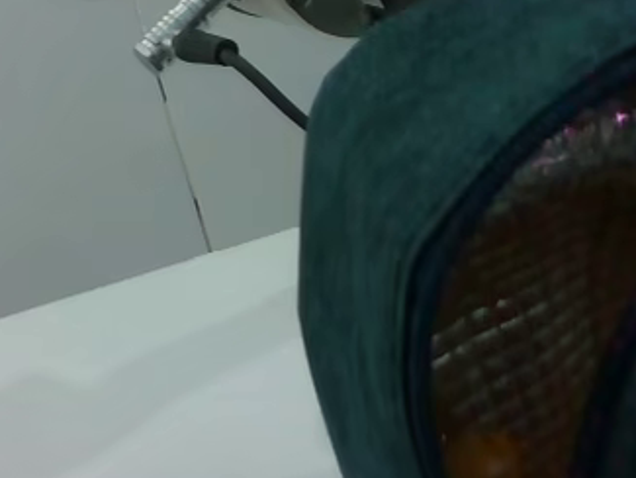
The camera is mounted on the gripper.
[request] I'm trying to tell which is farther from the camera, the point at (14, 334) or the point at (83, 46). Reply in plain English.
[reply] The point at (83, 46) is the farther one.
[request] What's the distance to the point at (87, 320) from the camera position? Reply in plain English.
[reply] Depth: 65.5 centimetres.
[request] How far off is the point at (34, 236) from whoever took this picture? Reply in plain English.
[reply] 146.0 centimetres.
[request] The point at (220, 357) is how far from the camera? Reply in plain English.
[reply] Its depth is about 56.9 centimetres.
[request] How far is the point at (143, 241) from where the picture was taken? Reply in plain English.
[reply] The point at (143, 241) sits about 147.4 centimetres away.
